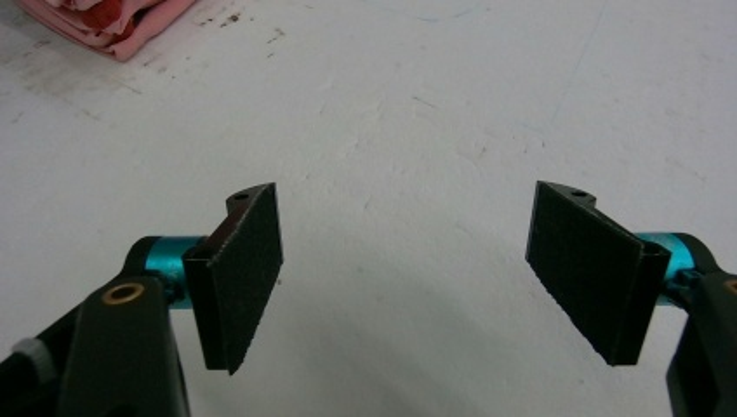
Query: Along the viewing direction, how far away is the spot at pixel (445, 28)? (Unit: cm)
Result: Its depth is about 22.7cm.
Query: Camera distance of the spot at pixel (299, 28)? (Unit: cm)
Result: The spot at pixel (299, 28) sits about 22.3cm away.
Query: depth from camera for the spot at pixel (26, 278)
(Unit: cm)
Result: Close to 13.6cm.
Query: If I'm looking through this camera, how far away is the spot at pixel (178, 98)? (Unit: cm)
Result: 18.8cm.
